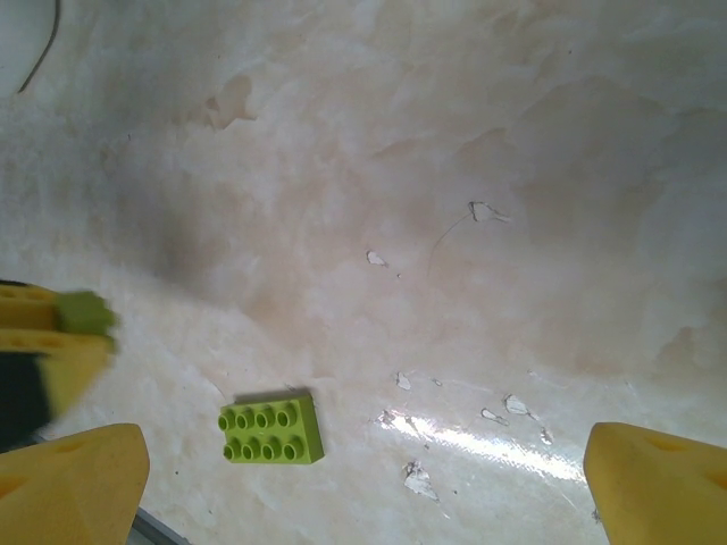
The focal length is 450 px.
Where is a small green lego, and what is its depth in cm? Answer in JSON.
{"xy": [274, 432], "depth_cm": 22.6}
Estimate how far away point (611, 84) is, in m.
0.140
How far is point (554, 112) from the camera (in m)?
0.151
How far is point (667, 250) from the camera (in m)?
0.134
